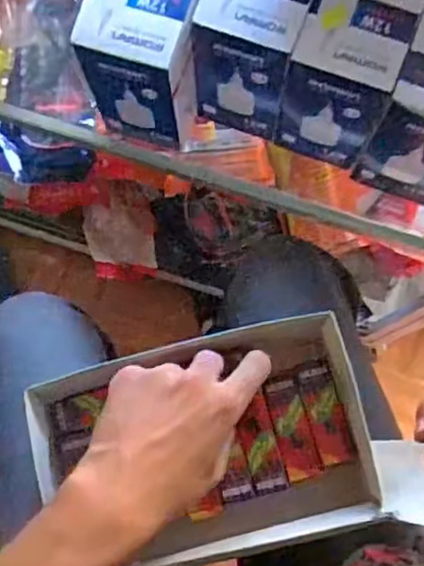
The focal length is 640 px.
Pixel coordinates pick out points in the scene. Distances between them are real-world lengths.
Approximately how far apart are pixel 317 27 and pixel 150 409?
1.112 ft

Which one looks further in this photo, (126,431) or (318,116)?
(318,116)

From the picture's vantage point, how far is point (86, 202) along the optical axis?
3.231 feet

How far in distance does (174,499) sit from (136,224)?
0.699 m

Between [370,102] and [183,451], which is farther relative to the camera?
[370,102]

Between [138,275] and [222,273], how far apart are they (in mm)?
138

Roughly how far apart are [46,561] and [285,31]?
0.427 metres

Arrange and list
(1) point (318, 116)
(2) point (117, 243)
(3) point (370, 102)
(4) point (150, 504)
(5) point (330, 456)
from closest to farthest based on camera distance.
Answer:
(4) point (150, 504), (5) point (330, 456), (3) point (370, 102), (1) point (318, 116), (2) point (117, 243)

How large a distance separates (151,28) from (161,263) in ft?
1.734

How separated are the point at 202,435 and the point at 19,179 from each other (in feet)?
2.082

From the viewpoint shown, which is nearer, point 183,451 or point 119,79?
point 183,451

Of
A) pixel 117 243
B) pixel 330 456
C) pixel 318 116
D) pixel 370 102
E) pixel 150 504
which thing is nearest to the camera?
pixel 150 504

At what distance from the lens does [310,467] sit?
18.59 inches

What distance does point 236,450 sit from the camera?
1.565 feet

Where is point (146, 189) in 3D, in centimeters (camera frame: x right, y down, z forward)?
(-10.0, -14.0, 99.5)

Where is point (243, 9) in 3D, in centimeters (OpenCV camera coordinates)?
(2.4, -21.4, 53.7)

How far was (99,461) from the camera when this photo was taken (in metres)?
0.362

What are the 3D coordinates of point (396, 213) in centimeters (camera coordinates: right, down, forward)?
(28.0, -10.4, 101.0)

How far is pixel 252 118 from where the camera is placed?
65.2 centimetres

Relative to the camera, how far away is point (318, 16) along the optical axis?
0.540 meters

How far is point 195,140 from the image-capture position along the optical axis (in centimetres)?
89.7

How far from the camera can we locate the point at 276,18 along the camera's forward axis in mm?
534

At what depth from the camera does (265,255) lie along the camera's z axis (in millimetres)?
1034
